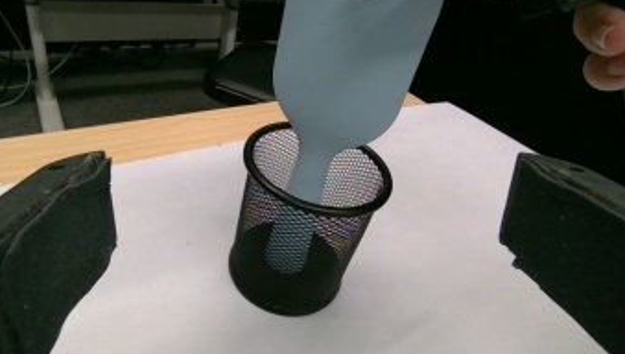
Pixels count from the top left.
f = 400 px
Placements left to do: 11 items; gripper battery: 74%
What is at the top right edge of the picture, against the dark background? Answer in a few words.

Part of a person's hand

What distance is there between the cup at (310, 222) and the spot at pixel (327, 107), in cm? A rough figure will do. Return JSON.

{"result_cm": 6}

Work out how far the spot at pixel (207, 345) is from the camera's viewpoint. [cm] A rough figure will do. Return JSON.

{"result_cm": 24}

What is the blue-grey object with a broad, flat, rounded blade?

It looks like a spatula.

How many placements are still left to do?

There are 11 items left to place.

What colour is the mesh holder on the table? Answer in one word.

Black

